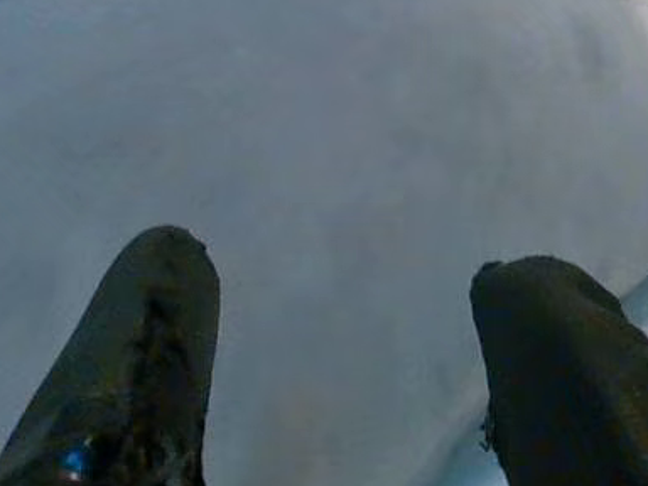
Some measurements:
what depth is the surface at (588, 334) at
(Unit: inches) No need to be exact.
The depth is 3 in.
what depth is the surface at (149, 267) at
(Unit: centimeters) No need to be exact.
8 cm or so.
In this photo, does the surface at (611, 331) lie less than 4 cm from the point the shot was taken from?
No.
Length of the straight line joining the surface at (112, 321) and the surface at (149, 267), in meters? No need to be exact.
Roughly 0.01 m.
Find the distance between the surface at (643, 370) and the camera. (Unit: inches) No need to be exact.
About 3 in.
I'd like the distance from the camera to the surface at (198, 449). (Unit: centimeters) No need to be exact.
Around 7 cm.
